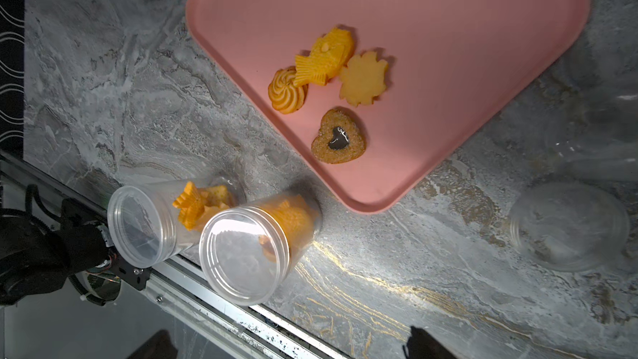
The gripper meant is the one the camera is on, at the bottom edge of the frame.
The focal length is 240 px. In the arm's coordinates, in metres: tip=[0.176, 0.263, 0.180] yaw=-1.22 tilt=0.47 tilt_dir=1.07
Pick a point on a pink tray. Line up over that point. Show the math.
Pink tray: pixel (464, 52)
Where the gripper would land: (346, 239)
Offset right in the image ≈ 0.094 m
Offset up in the image ≈ 0.158 m
Image right, in the arm's axes = (cos(yaw), sin(yaw)) = (cos(-1.22), sin(-1.22)) = (0.344, -0.939)
Image up, in the arm's axes = (-sin(yaw), cos(yaw)) = (0.939, 0.344)
Move = offset right * image right + offset up * image up = 0.094 * (0.344, -0.939) + 0.158 * (0.939, 0.344) = (0.181, -0.034) m
Goal = tip + move = (0.176, 0.263) + (0.181, -0.034) = (0.357, 0.229) m
Length of the move = sqrt(0.181^2 + (-0.034)^2) = 0.184 m
Already lined up (within 0.02 m)? 0.184 >= 0.02, so no
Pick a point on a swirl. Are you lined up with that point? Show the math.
Swirl: pixel (288, 96)
Where the gripper would land: (346, 239)
Offset right in the image ≈ -0.060 m
Offset up in the image ≈ 0.137 m
Image right, in the arm's axes = (cos(yaw), sin(yaw)) = (cos(-1.22), sin(-1.22)) = (0.344, -0.939)
Image up, in the arm's axes = (-sin(yaw), cos(yaw)) = (0.939, 0.344)
Move = offset right * image right + offset up * image up = -0.060 * (0.344, -0.939) + 0.137 * (0.939, 0.344) = (0.108, 0.103) m
Goal = tip + move = (0.176, 0.263) + (0.108, 0.103) = (0.284, 0.366) m
Length of the move = sqrt(0.108^2 + 0.103^2) = 0.149 m
Lined up (within 0.02 m)? 0.149 >= 0.02, so no
